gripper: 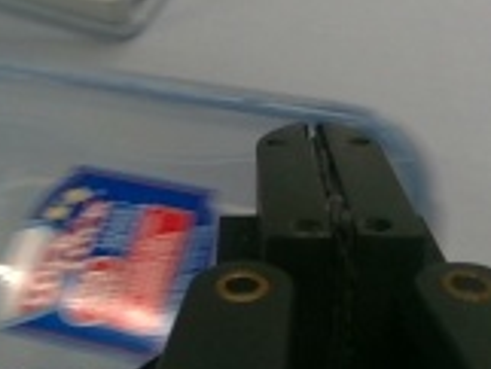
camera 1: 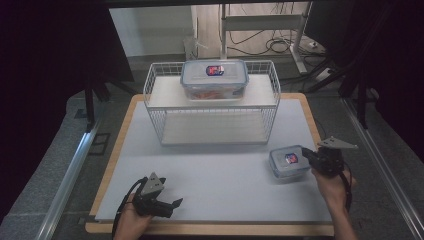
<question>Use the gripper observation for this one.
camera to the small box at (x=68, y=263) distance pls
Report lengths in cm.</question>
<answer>19</answer>
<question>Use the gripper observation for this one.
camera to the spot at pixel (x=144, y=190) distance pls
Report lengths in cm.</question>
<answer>20</answer>
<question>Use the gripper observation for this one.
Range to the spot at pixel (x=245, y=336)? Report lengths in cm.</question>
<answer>7</answer>
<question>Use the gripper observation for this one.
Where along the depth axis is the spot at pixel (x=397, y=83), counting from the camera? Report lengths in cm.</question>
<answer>22</answer>
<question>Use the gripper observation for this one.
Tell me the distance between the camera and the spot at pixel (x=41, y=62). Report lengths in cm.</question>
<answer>23</answer>
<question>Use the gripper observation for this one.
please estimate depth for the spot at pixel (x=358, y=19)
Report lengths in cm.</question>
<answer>23</answer>
